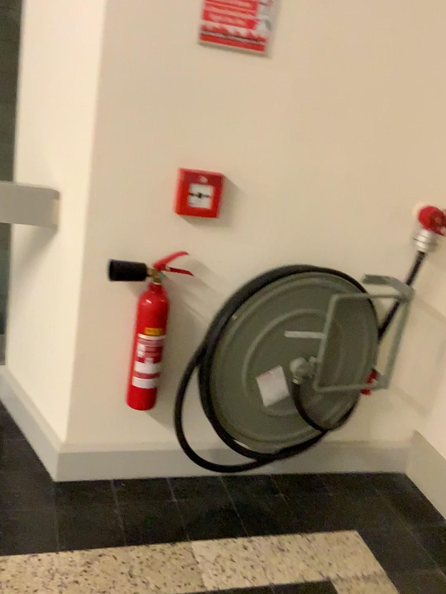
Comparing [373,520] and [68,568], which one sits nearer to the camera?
[68,568]

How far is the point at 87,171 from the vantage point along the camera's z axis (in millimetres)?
1865

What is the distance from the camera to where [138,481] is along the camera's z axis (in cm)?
223

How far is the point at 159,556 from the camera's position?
1.90 m

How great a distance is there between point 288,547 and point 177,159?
4.19 feet

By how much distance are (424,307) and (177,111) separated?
1.19 metres

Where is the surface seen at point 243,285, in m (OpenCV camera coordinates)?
(0.07, -0.03, 2.05)

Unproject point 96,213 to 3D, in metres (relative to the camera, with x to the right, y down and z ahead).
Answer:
(-0.38, -0.25, 1.91)

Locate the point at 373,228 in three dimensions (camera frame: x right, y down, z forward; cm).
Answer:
(51, -23, 221)

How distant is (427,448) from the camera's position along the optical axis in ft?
8.01

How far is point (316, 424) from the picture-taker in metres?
2.30

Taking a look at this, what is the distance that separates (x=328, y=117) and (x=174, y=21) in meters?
0.55

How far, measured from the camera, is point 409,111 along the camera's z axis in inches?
82.4

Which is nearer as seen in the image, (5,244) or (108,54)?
(108,54)

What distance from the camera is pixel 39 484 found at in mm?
2114

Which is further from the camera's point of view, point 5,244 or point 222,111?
point 5,244

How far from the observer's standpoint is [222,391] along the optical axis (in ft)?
6.71

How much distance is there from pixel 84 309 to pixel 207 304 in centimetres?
40

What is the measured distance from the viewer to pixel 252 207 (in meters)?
2.06

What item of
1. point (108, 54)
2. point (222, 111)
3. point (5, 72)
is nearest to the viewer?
point (108, 54)

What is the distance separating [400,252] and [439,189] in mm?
249

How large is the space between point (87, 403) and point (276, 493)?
2.50 ft

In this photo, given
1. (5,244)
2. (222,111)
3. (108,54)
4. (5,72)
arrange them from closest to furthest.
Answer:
1. (108,54)
2. (222,111)
3. (5,72)
4. (5,244)
